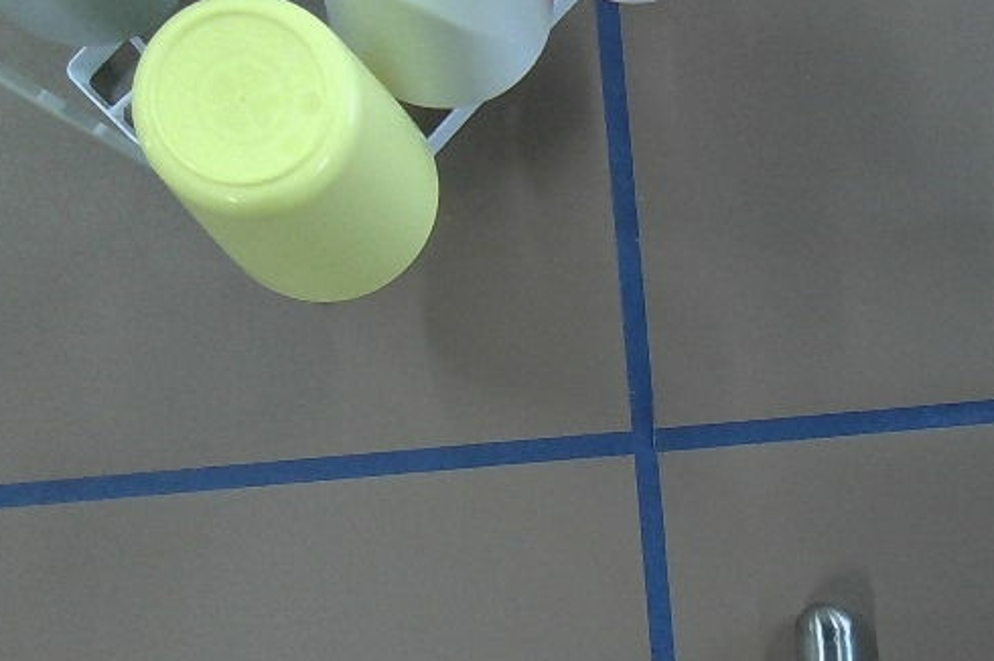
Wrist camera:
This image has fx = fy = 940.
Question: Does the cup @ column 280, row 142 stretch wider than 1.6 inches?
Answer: Yes.

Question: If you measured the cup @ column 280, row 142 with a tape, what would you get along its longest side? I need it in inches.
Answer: I'd guess 3.7 inches.

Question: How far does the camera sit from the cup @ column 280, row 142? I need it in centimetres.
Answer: It's 23.6 centimetres away.

